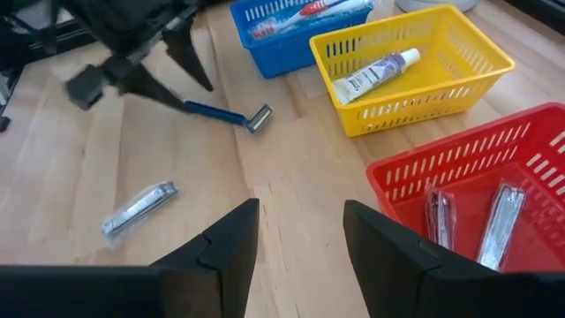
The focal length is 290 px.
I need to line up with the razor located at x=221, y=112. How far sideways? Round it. Left 0.08 m
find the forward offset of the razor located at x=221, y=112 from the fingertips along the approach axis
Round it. About 0.23 m
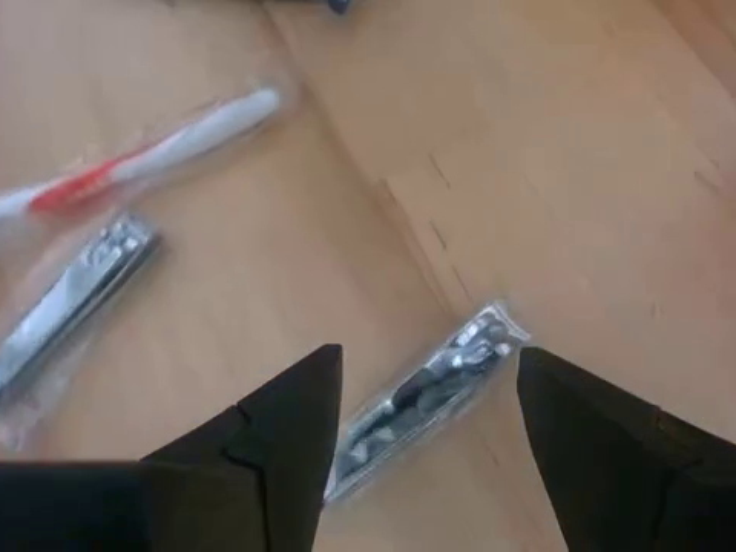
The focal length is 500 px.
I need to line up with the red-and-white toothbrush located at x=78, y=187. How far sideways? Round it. Left 0.12 m
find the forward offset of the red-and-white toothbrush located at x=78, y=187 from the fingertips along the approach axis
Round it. About 0.07 m
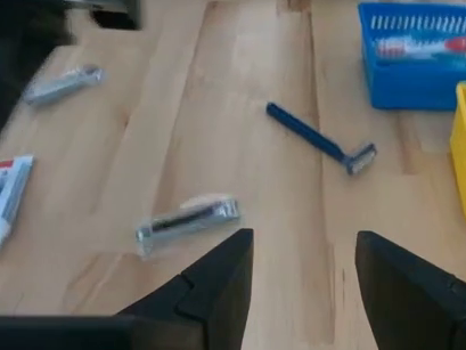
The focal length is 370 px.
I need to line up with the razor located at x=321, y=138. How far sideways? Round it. Right 0.03 m
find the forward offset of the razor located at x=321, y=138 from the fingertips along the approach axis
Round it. About 0.23 m
